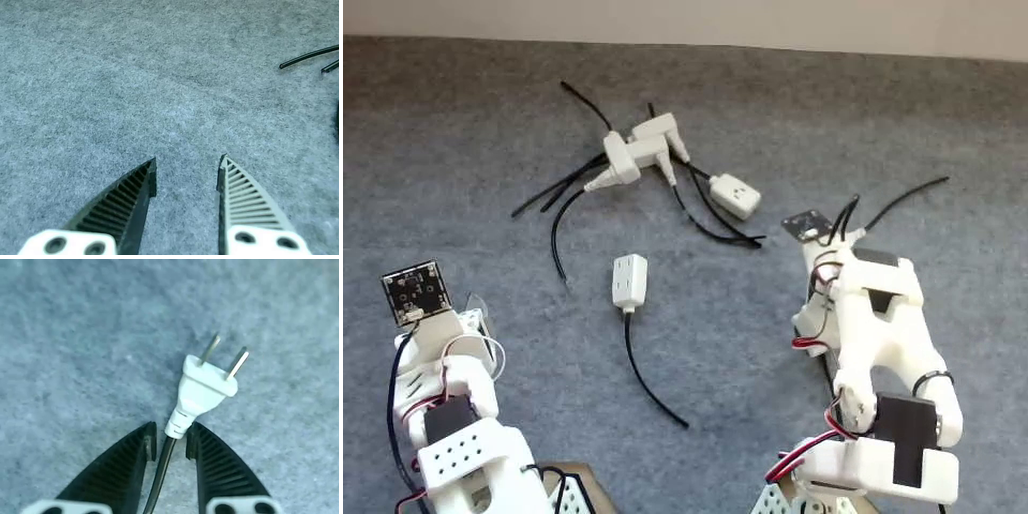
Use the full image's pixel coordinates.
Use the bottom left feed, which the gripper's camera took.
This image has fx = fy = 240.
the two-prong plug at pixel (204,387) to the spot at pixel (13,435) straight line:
10.3 cm
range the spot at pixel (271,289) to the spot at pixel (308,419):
6.4 cm
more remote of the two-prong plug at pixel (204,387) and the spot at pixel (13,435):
the spot at pixel (13,435)
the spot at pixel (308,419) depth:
11.5 cm
